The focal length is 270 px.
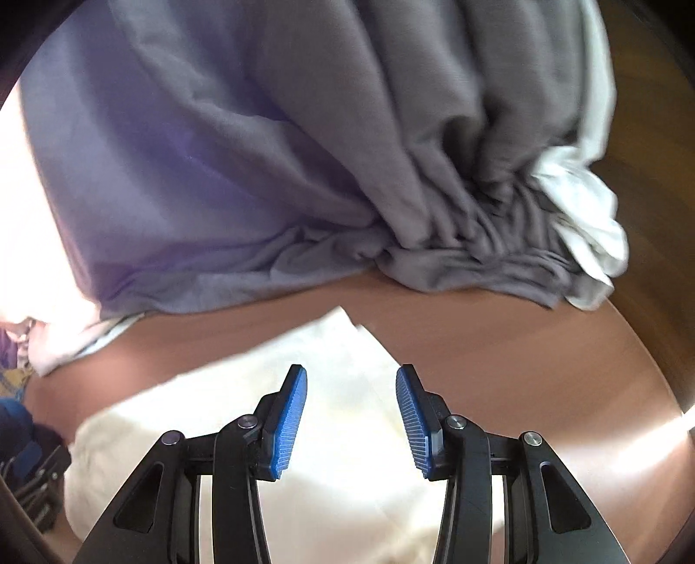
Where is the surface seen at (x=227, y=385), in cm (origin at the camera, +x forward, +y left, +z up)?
(20.1, 10.6, -8.0)

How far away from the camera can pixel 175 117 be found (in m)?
0.19

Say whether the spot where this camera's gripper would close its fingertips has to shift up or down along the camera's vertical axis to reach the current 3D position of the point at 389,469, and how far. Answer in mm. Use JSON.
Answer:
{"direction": "down", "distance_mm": 80}

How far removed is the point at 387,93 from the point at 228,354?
0.27 meters

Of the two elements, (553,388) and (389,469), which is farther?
(553,388)

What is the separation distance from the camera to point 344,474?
0.479 feet

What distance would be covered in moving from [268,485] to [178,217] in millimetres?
278

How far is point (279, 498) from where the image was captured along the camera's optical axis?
0.445 feet

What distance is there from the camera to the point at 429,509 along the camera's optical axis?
0.12 meters

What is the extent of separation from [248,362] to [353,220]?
189 mm

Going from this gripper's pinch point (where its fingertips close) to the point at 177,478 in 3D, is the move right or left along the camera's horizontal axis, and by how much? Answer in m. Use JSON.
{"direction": "left", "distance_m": 0.049}

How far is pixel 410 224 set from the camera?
9.89 inches

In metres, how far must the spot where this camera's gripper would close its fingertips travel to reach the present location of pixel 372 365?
0.09

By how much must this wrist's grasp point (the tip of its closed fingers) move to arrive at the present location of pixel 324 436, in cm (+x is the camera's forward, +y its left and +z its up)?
(4.0, 2.1, -6.5)

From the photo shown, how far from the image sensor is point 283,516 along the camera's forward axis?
125mm

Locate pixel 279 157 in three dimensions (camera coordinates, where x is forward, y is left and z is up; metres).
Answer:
(0.203, 0.062, 0.115)

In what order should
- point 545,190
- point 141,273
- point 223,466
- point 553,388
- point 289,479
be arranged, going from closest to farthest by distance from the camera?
point 223,466 < point 289,479 < point 553,388 < point 545,190 < point 141,273

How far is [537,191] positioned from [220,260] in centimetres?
37.9

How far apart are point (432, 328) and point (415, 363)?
0.04 meters

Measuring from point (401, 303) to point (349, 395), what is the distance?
12.0 cm

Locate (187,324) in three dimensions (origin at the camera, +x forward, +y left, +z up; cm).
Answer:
(28.8, 20.6, -4.0)

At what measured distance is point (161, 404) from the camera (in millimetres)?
185

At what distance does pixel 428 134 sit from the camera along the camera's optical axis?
165 mm

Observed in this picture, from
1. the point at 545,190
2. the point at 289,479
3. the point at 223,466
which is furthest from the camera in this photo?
the point at 545,190

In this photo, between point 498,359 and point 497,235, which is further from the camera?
point 497,235

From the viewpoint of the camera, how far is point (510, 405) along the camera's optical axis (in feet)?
0.56

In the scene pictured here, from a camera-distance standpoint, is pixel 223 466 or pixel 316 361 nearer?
pixel 223 466
